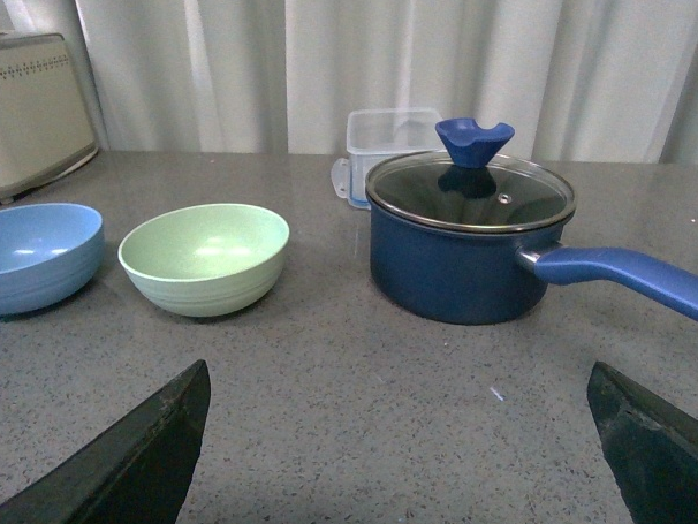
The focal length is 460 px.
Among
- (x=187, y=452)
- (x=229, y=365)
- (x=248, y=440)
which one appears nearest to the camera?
(x=187, y=452)

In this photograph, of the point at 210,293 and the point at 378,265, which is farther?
the point at 378,265

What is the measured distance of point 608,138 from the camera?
0.720 meters

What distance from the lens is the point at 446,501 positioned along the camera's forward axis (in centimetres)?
23.6

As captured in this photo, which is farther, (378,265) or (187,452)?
(378,265)

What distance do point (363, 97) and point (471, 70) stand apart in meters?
0.169

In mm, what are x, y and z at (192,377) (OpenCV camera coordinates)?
(-31, 23, 91)

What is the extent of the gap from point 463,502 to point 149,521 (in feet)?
0.665

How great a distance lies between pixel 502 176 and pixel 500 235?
9.7cm

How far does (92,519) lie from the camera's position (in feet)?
0.202

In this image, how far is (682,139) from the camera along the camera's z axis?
739mm

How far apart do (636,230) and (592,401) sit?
50.8 cm

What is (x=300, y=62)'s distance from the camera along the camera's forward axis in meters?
0.682

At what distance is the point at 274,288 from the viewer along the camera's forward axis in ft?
1.358

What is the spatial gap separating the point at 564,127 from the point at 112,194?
2.234 ft

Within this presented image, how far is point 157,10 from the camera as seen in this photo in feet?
2.240

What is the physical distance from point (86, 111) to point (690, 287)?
32.02 inches

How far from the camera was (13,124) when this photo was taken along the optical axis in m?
0.577

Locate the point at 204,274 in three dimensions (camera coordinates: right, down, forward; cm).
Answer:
(-13.4, 1.2, 42.5)

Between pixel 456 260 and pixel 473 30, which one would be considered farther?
pixel 473 30

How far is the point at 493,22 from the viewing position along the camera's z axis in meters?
0.654

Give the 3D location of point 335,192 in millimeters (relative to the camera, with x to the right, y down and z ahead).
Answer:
(-17, -90, 600)

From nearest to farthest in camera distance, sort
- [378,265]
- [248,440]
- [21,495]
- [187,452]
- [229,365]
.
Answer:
[21,495] → [187,452] → [248,440] → [229,365] → [378,265]
